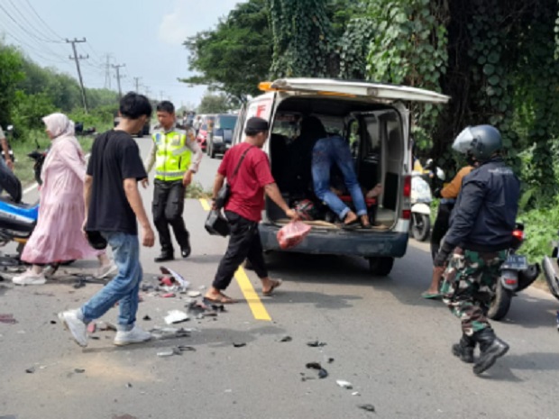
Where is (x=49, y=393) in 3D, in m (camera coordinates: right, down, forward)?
(-1.43, 1.14, 4.52)

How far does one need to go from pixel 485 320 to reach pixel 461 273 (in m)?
0.38

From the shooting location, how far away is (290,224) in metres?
7.07

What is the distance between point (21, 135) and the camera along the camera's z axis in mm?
26805

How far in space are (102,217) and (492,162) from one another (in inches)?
116

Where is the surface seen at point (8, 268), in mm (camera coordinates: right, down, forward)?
(-3026, 655, 8150)

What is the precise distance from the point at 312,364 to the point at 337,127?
16.6 feet

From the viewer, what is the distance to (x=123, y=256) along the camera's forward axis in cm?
549

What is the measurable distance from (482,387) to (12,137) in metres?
23.7

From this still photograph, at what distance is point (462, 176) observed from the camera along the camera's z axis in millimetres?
7353

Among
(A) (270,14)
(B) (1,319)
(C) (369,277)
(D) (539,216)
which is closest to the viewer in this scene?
(B) (1,319)

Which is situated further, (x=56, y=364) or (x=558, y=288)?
(x=558, y=288)

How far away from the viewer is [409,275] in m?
8.67

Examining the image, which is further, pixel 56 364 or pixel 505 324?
pixel 505 324

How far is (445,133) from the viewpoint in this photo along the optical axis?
43.3ft

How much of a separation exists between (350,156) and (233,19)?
111ft

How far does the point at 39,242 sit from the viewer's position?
7.36m

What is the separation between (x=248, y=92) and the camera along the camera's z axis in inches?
1721

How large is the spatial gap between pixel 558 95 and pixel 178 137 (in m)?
7.54

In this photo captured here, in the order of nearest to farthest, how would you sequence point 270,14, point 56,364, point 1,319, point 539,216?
point 56,364 → point 1,319 → point 539,216 → point 270,14

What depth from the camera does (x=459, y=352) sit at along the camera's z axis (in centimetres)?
550

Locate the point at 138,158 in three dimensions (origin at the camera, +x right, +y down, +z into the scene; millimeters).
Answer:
(-1046, -382, 5374)
